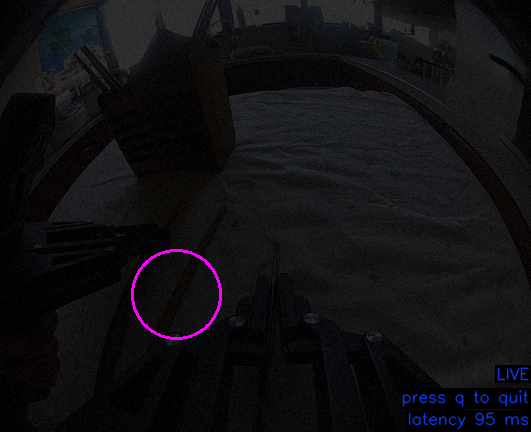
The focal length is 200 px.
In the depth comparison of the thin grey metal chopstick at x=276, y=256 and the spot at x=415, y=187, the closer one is the thin grey metal chopstick at x=276, y=256.
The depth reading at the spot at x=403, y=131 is 0.241 m.
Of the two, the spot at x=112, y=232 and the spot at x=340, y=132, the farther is the spot at x=340, y=132.
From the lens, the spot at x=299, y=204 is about 0.168 m away.
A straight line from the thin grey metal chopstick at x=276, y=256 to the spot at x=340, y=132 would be 0.201 m long.
